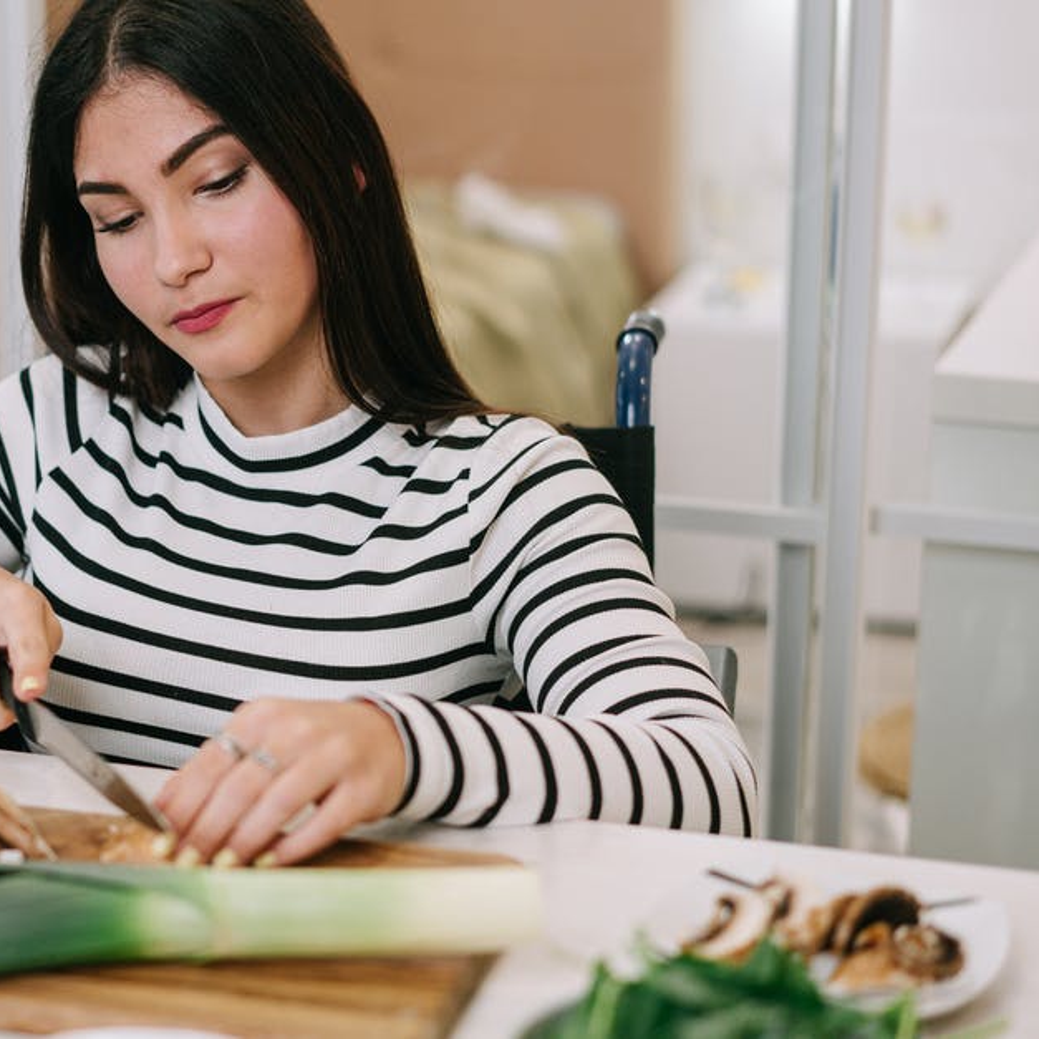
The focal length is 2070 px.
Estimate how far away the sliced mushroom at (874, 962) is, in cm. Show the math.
Opposite edges: (827, 983), (912, 983)
True size ≈ 3.7 cm
Apparent size = 912 - 827 = 85 px
Distance = focal length * true size / apparent size = 2070 * 3.7 / 85 = 90.1 cm
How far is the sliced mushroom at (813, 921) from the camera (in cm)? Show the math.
Opposite edges: (781, 944), (859, 895)
True size ≈ 4.2 cm
Apparent size = sqrt((859 - 781)^2 + (944 - 895)^2) = 92 px
Distance = focal length * true size / apparent size = 2070 * 4.2 / 92 = 94.5 cm
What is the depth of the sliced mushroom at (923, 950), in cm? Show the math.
Opposite edges: (892, 954), (964, 954)
True size ≈ 3.2 cm
Apparent size = 964 - 892 = 72 px
Distance = focal length * true size / apparent size = 2070 * 3.2 / 72 = 92.0 cm
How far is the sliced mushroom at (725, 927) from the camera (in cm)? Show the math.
Opposite edges: (684, 951), (775, 902)
True size ≈ 4.7 cm
Apparent size = sqrt((775 - 684)^2 + (951 - 902)^2) = 103 px
Distance = focal length * true size / apparent size = 2070 * 4.7 / 103 = 94.5 cm
